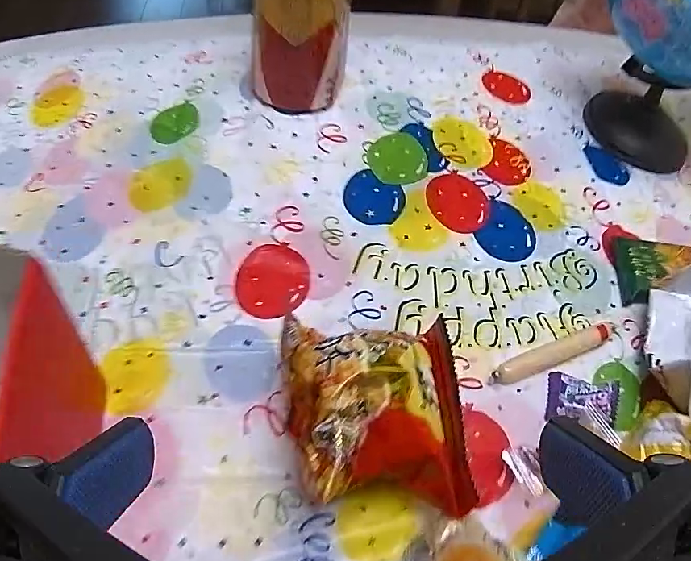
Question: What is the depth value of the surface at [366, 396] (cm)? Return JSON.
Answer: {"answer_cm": 23.5}

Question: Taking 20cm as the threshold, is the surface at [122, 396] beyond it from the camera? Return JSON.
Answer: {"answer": true}

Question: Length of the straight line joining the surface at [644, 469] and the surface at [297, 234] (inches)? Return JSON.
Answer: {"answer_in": 11.2}

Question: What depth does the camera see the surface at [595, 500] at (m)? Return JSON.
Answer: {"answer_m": 0.105}

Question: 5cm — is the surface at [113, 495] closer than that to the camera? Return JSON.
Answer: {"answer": false}

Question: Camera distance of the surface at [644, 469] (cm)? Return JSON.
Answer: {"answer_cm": 9.6}

